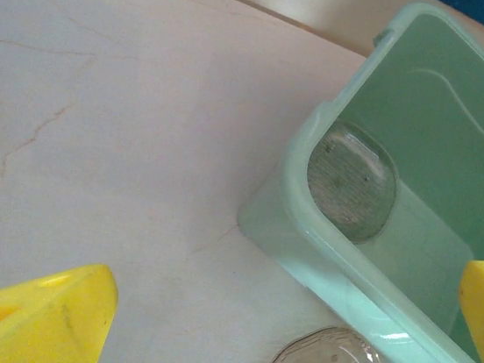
### How far are the gripper fingertips from the smooth mint plastic bin located at [474, 150]? Give it in millimetres.
approx. 373 mm

